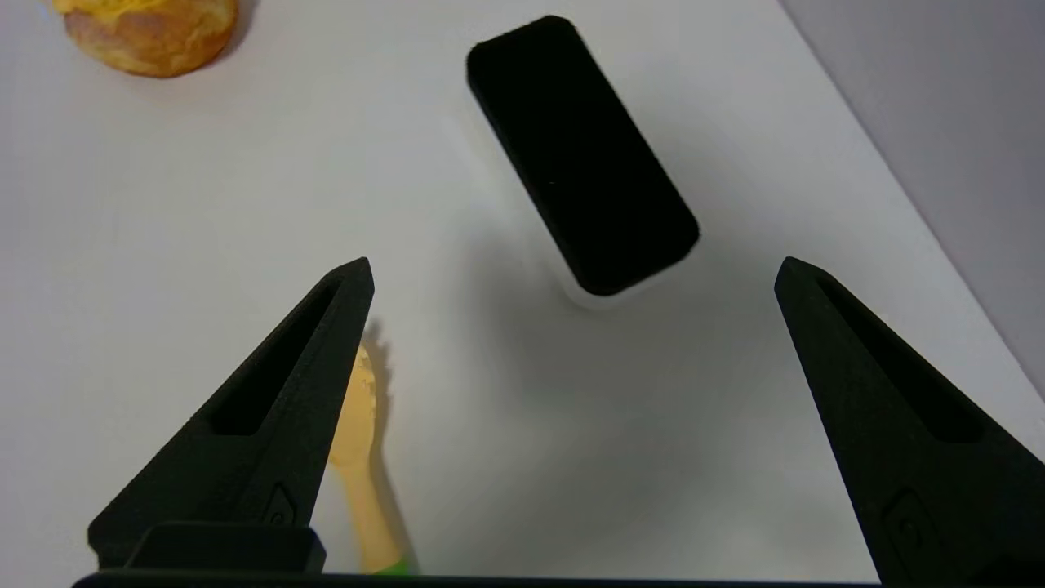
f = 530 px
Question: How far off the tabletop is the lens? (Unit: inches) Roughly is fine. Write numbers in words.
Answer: Nine inches

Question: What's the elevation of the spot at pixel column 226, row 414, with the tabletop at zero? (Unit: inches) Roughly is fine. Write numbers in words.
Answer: Six inches

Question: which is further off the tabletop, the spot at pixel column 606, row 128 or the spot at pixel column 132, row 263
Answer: The spot at pixel column 606, row 128

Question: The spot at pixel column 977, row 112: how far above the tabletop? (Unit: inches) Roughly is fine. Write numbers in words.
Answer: Two inches

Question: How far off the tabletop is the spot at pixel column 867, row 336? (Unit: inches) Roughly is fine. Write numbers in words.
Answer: Six inches

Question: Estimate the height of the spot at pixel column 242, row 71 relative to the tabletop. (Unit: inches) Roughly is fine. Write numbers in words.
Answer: Zero inches

